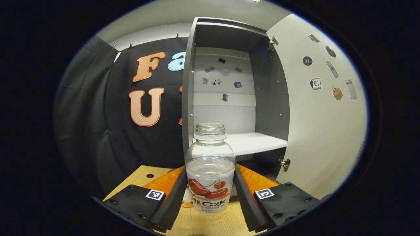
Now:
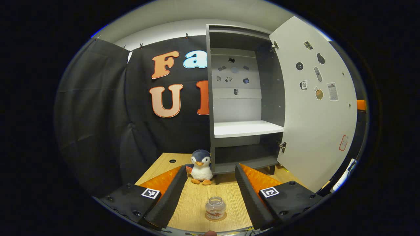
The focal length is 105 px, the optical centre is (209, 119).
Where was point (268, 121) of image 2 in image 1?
[264, 133]
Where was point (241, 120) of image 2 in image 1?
[230, 132]
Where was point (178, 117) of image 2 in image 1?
[158, 126]
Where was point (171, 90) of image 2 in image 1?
[151, 94]
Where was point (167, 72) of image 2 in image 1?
[149, 74]
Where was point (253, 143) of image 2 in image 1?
[245, 160]
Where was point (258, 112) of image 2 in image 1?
[251, 123]
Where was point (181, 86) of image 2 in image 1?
[162, 90]
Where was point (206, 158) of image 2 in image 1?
hidden
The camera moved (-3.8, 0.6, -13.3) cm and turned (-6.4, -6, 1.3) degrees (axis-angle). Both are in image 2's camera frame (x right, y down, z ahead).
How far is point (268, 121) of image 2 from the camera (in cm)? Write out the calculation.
In image 1: (264, 133)
Lens distortion: too large to triangulate
Estimated depth ≈ 58.4 cm
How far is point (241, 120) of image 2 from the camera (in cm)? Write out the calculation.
In image 1: (230, 132)
Lens distortion: small
Without the rotation = (230, 132) rotated by (6.4, 6, -1.3) degrees = (242, 120)
Parallax in x = 242 - 241 = 1 px, too small to triangulate
Estimated depth ≈ 68.9 cm
